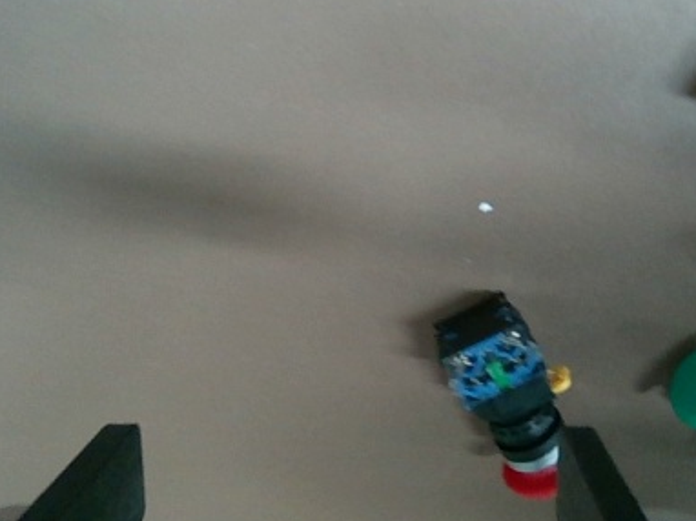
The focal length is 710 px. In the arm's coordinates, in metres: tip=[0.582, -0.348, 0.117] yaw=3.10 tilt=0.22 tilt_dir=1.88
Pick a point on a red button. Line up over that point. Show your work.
Red button: pixel (509, 398)
Spot straight below the gripper: (345, 268)
Gap right in the picture ~ 0.061 m
Gap up in the picture ~ -0.046 m
Picture right, in the arm's axes = (cos(yaw), sin(yaw)) = (cos(3.10), sin(3.10)) = (-0.999, 0.042)
Picture up, in the arm's axes = (-sin(yaw), cos(yaw)) = (-0.042, -0.999)
Move = gap right * picture right + gap up * picture up = 0.061 * (-0.999, 0.042) + (-0.046) * (-0.042, -0.999) = (-0.059, 0.049) m
New position = tip + move = (0.582, -0.348) + (-0.059, 0.049) = (0.523, -0.299) m
Distance to move = sqrt((-0.059)**2 + 0.049**2) = 0.077 m
Lined up before the move (within 0.02 m)? 0.077 >= 0.02, so no
